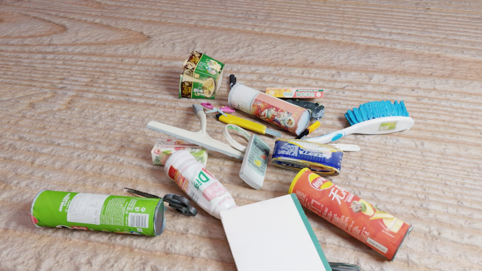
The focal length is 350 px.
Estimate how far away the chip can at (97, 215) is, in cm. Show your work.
Opposite edges: (31, 207), (164, 218)
Actual size across the line of sight ≈ 25.0 cm
Size in pixels = √((164 - 31)² + (218 - 207)²) = 133 px
Depth = focal length · actual size / size in pixels = 350 · 25.0 / 133 = 65.8 cm
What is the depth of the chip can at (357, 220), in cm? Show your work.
Opposite edges: (293, 179), (402, 243)
Actual size across the line of sight ≈ 23.3 cm
Size in pixels = √((402 - 293)² + (243 - 179)²) = 126 px
Depth = focal length · actual size / size in pixels = 350 · 23.3 / 126 = 64.7 cm
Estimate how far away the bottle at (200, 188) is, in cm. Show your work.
Opposite edges: (171, 154), (226, 209)
Actual size across the line of sight ≈ 15.7 cm
Size in pixels = √((226 - 171)² + (209 - 154)²) = 78 px
Depth = focal length · actual size / size in pixels = 350 · 15.7 / 78 = 70.4 cm
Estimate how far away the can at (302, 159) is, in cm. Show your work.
Opposite edges: (273, 150), (341, 163)
Actual size across the line of sight ≈ 14.8 cm
Size in pixels = √((341 - 273)² + (163 - 150)²) = 69 px
Depth = focal length · actual size / size in pixels = 350 · 14.8 / 69 = 75.1 cm
